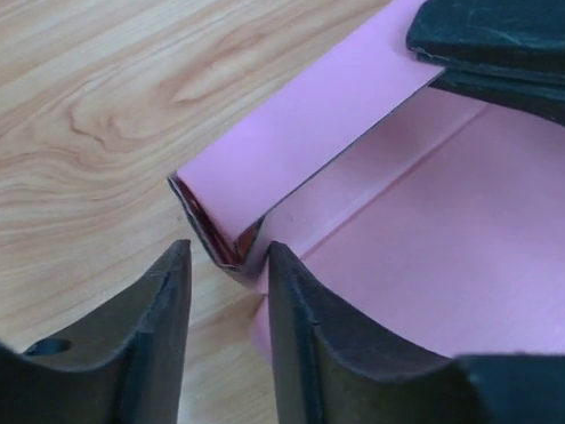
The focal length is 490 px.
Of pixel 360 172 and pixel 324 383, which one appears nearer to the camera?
pixel 324 383

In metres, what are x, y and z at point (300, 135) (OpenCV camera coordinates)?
(0.004, -0.017, 0.111)

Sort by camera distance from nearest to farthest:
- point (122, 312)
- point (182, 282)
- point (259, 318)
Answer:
point (122, 312) → point (182, 282) → point (259, 318)

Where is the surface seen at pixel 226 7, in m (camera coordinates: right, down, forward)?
(-0.024, -0.087, 0.206)

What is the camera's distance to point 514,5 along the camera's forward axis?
0.102 metres

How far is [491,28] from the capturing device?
0.333 feet

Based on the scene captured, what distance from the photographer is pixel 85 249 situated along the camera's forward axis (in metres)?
0.190

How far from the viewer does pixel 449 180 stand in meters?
0.193

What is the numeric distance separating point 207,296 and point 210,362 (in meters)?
0.024

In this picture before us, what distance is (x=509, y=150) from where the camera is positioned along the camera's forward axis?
0.195m

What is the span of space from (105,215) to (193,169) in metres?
0.093

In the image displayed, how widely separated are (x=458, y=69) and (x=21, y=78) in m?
0.179

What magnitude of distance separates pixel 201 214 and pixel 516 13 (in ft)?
0.256

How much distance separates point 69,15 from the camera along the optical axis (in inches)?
8.12

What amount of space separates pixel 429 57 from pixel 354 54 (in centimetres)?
1.6

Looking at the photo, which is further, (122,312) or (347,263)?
(347,263)

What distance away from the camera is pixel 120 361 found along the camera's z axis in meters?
0.062

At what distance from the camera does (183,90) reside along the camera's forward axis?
20.0 cm

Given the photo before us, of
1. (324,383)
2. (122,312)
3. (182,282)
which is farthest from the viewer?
(182,282)

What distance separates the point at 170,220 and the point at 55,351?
0.126 m

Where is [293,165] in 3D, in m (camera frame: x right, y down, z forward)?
(0.002, -0.010, 0.110)

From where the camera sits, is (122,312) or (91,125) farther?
(91,125)

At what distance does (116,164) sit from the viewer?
0.196 meters
